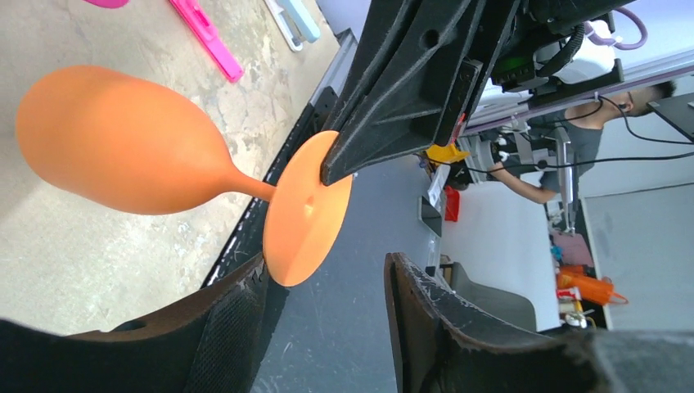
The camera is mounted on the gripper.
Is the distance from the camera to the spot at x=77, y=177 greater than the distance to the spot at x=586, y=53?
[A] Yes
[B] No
B
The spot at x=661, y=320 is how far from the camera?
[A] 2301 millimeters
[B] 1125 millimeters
A
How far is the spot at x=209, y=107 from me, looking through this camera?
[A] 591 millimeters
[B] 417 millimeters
B
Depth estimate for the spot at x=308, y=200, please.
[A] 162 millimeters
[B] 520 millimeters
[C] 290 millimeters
A
